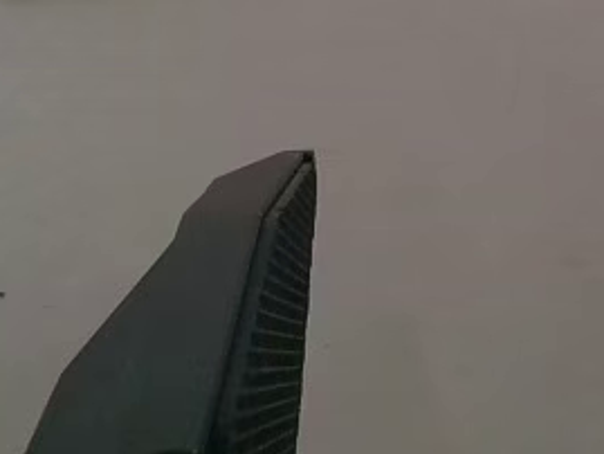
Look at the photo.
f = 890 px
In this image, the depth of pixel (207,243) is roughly 7.8 cm.
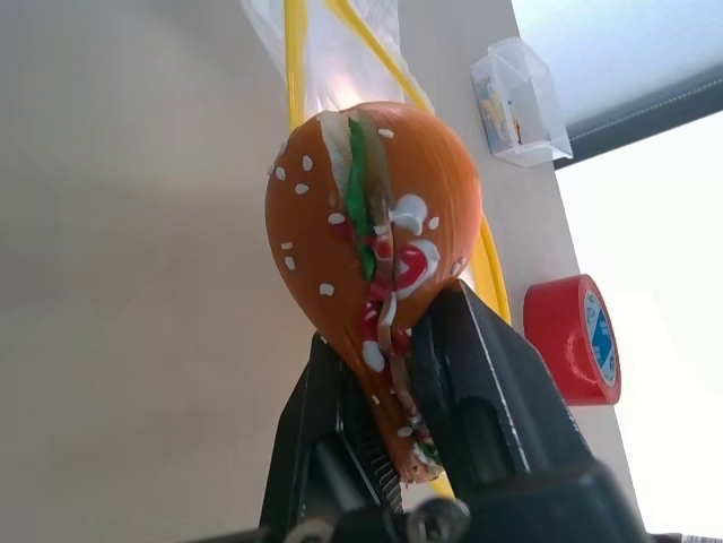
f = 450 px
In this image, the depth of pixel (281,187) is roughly 6.8 cm.
